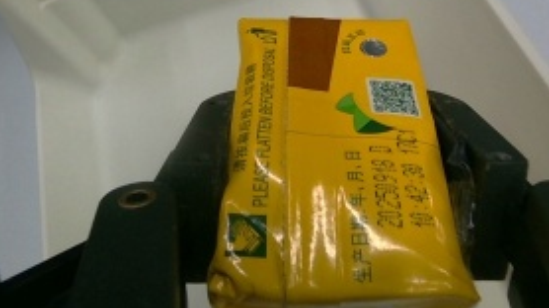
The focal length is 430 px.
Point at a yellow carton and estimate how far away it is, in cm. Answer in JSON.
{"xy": [338, 275], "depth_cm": 6.9}
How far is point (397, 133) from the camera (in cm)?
8.3
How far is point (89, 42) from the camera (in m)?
0.240
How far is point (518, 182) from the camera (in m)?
0.074
